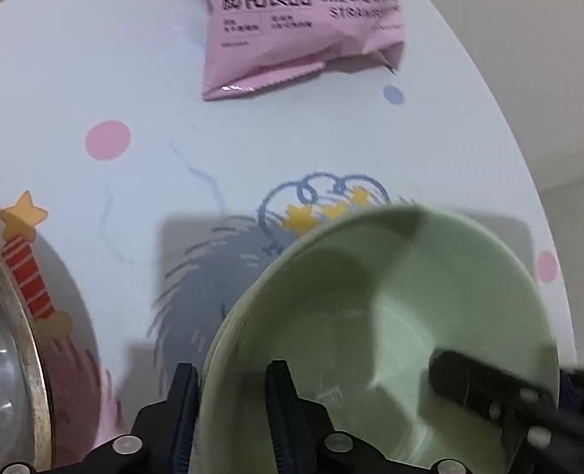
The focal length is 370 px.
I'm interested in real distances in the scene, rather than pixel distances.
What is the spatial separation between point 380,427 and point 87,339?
142mm

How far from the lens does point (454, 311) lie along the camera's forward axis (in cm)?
12.7

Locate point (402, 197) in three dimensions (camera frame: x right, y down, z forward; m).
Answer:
(0.065, -0.024, 0.211)

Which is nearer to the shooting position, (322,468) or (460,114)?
(322,468)

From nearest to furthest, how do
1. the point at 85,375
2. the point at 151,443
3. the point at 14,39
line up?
the point at 151,443, the point at 85,375, the point at 14,39

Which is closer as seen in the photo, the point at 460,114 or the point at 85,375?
the point at 85,375

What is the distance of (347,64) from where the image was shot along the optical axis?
0.220m

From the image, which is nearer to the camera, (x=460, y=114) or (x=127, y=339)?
(x=127, y=339)

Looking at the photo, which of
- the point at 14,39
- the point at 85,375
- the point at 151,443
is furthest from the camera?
the point at 14,39

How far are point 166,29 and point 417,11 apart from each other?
19.3cm

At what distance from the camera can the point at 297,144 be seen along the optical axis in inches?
7.91

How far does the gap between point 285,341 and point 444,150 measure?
0.556 ft

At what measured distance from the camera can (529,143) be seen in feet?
1.044

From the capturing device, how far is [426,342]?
13.9 cm

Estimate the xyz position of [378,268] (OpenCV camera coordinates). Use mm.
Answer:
(30, 10, 128)

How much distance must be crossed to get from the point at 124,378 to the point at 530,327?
177 mm

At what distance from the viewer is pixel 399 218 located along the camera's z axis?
10.4cm

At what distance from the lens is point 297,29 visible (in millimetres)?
164

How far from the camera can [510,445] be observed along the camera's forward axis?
0.080m

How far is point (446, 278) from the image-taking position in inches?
4.77

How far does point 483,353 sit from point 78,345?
0.182m

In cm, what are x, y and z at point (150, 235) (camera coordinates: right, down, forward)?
(-6.9, -0.1, 17.4)

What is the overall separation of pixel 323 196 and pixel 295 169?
0.021 meters
